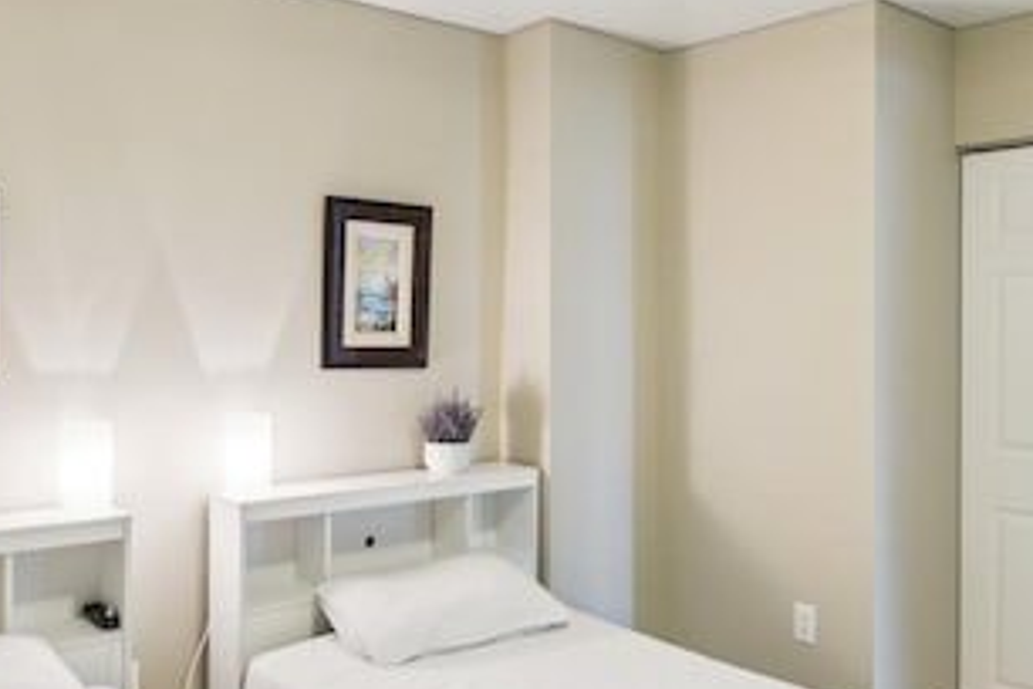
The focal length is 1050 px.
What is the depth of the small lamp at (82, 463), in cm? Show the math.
Edge pixels: (86, 418), (86, 508)
Real size ≈ 22.6 cm
Size in the image = 508 - 418 = 90 px
Distance = focal length * real size / size in the image = 1050 * 22.6 / 90 = 263.7 cm
